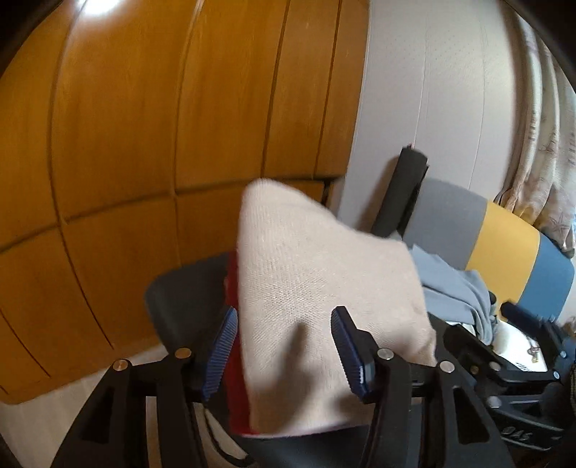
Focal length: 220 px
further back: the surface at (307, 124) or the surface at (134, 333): the surface at (307, 124)
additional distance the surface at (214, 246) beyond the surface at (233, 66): 0.344 m
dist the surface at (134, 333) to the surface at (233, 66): 1.074 m
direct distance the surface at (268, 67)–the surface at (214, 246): 0.748 m
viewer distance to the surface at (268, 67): 0.618 m
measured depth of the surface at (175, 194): 0.650 m
